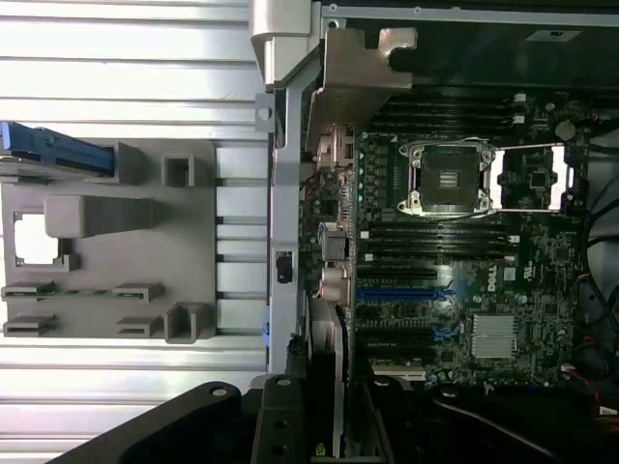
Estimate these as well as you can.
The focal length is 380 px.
Give me the range from the camera to the motherboard @ (455, 251). (Unit: centimeters)
=> 38.2 centimetres.
Report the depth value at the spot at (173, 49). (Unit: centimeters)
=> 38.4 centimetres.
Quick check: how far is the motherboard @ (455, 251) from the spot at (123, 117)? (Unit: centimeters)
=> 36.5 centimetres.
